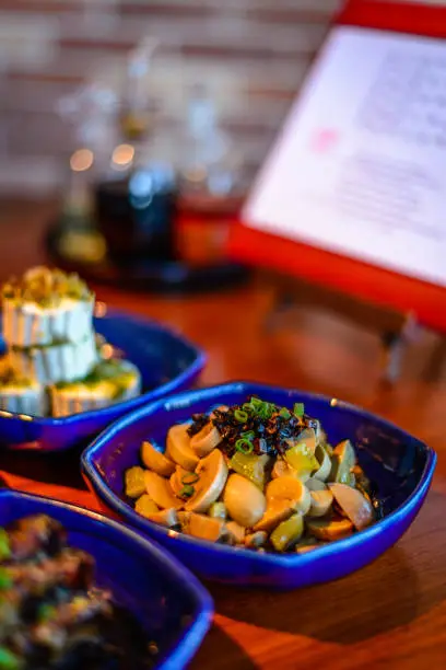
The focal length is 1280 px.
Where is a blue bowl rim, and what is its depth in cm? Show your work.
Pixel: (242, 552)
Edges: (81, 457), (422, 499)
Size in the image = sqrt((422 - 81)^2 + (499 - 457)^2) = 344 px
Physical size ≈ 15.3 cm
Depth = focal length * physical size / size in the image = 1280 * 15.3 / 344 = 56.9 cm
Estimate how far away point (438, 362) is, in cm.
86.3
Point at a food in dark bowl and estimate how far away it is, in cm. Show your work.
Pixel: (254, 478)
Edges: (127, 470), (370, 489)
Size in the image = sqrt((370 - 127)^2 + (489 - 470)^2) = 244 px
Physical size ≈ 11.4 cm
Depth = focal length * physical size / size in the image = 1280 * 11.4 / 244 = 59.8 cm
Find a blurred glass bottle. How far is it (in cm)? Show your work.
Pixel: (137, 177)
Edges: (137, 258), (143, 42)
Size in the image = sqrt((143 - 137)^2 + (258 - 42)^2) = 216 px
Physical size ≈ 17.7 cm
Depth = focal length * physical size / size in the image = 1280 * 17.7 / 216 = 104.9 cm
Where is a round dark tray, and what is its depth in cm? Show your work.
Pixel: (147, 270)
Edges: (50, 257), (243, 281)
Size in the image = sqrt((243 - 50)^2 + (281 - 257)^2) = 194 px
Physical size ≈ 15.3 cm
Depth = focal length * physical size / size in the image = 1280 * 15.3 / 194 = 100.9 cm
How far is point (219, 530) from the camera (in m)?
0.57
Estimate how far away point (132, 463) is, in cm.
64.1
